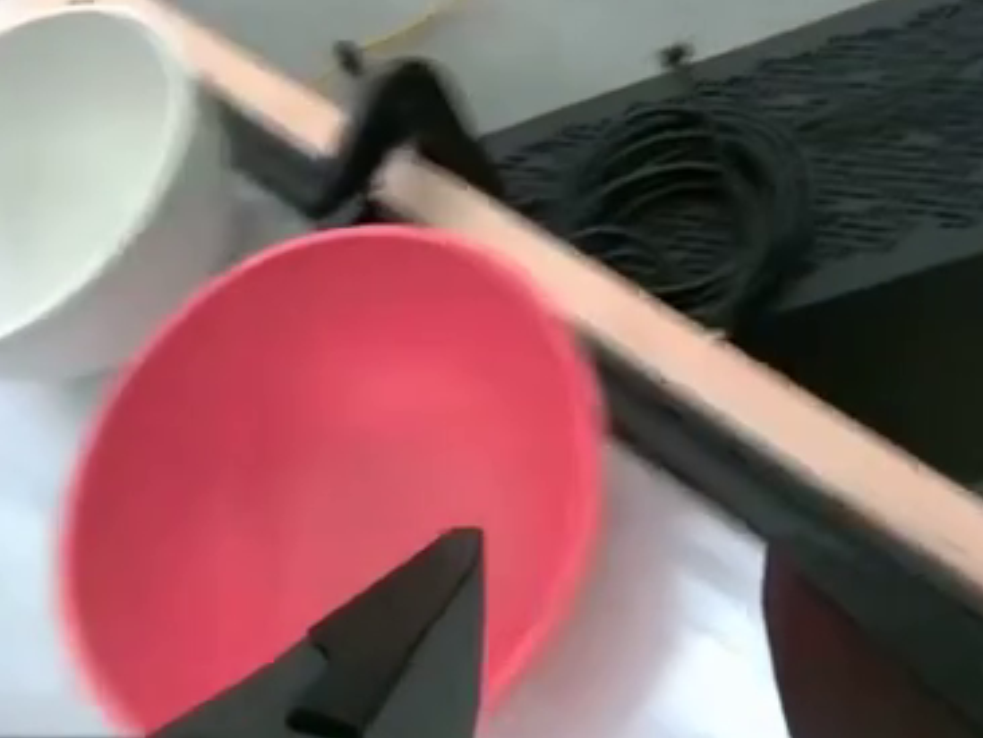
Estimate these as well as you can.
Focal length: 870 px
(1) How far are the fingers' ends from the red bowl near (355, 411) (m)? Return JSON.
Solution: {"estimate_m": 0.187}
